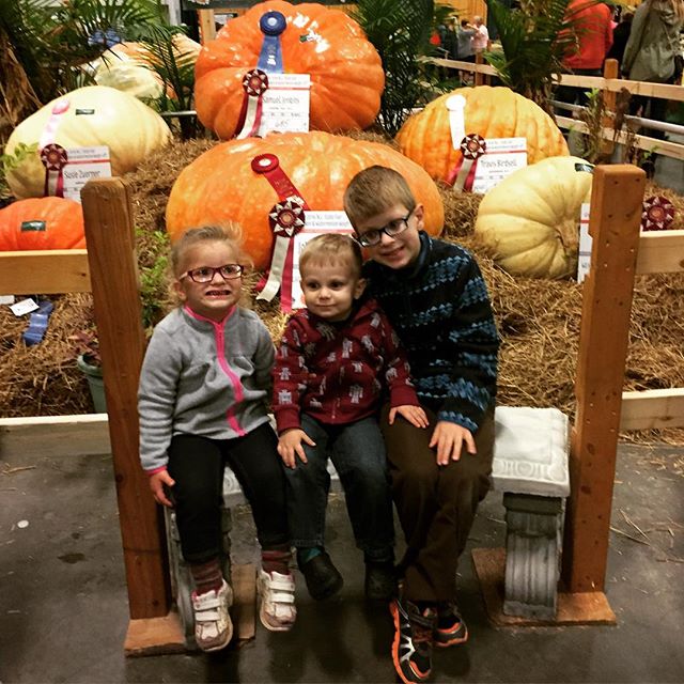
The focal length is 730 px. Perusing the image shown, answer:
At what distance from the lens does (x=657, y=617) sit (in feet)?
5.94

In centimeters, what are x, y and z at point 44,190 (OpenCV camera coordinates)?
(-133, -68, 325)

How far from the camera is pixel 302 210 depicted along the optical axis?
8.09 feet

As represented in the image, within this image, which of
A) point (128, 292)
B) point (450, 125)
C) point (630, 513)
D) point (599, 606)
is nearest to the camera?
point (128, 292)

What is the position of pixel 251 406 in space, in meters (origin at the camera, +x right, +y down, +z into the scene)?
(-0.20, 0.15, 1.65)

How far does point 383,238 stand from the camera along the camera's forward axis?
62.4 inches

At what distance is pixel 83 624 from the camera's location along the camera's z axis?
5.99 ft

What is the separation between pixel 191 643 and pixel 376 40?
2.97m

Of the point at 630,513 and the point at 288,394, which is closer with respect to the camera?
the point at 288,394

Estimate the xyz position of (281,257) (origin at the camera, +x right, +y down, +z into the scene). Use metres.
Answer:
(-0.21, -0.29, 2.50)

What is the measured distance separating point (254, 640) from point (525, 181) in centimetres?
188

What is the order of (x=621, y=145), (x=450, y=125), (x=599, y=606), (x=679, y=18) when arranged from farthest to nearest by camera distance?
(x=679, y=18)
(x=621, y=145)
(x=450, y=125)
(x=599, y=606)

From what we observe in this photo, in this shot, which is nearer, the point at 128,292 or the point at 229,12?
the point at 128,292

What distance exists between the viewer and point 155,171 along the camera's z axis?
10.6ft

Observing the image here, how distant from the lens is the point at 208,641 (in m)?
1.57

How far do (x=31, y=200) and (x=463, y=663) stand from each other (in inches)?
95.0

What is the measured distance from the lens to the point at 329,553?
2096mm

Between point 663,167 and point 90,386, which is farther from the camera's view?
point 663,167

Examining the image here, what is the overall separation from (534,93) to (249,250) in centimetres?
229

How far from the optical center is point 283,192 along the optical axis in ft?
8.16

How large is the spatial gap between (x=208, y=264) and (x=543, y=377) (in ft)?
4.40

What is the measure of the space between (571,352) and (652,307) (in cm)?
55

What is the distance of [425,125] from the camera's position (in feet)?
11.3
